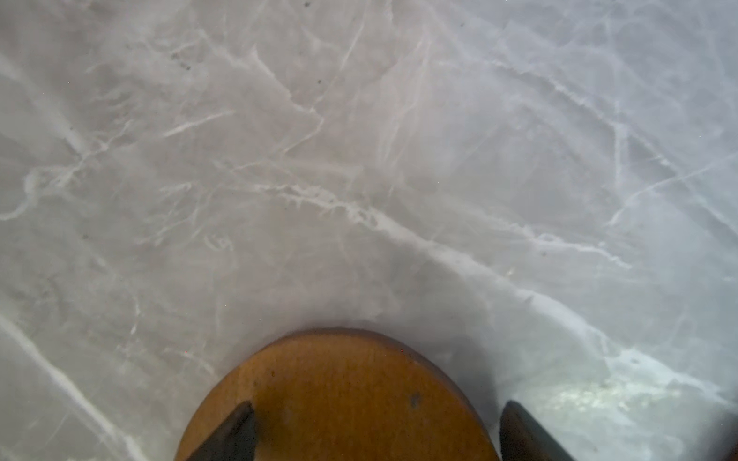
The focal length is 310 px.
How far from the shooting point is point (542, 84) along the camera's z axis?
103 mm

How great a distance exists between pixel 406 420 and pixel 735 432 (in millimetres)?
98

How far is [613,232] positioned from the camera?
0.096m

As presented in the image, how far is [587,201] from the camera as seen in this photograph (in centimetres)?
9.8

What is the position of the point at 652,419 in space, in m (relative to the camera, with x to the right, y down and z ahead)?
(0.085, 0.053, 0.090)

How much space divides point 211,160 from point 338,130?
4.8 cm

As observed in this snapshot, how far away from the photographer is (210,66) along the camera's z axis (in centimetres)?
12.1

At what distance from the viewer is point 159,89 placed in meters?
0.124

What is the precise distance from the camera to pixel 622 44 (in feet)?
0.327

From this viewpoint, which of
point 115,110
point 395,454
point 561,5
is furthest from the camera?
point 115,110

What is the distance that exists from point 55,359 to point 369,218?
0.428 feet

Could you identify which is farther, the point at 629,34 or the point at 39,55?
the point at 39,55

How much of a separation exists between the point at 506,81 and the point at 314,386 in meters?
0.108

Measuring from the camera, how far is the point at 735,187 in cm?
9.2

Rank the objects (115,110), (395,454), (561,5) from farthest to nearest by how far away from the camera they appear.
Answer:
1. (115,110)
2. (561,5)
3. (395,454)

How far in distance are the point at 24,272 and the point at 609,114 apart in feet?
0.718

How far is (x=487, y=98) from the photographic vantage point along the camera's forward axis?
10.5cm

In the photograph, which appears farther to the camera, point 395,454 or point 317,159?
point 317,159

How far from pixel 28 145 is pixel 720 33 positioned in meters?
0.247

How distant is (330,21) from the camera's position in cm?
11.5

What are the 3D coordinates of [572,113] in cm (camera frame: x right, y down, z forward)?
(6.6, -3.5, 10.1)

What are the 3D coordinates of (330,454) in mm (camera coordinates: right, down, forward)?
(-10, 57, 84)
